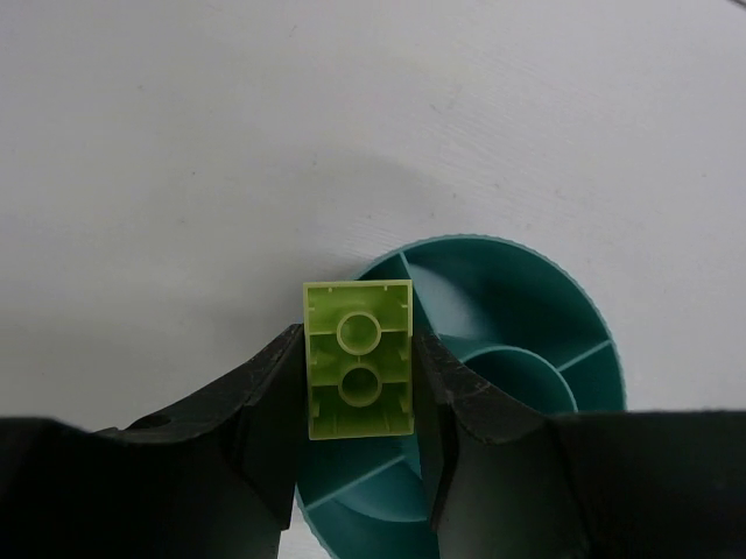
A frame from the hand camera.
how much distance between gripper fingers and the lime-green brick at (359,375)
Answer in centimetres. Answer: I'd put it at 1.6 cm.
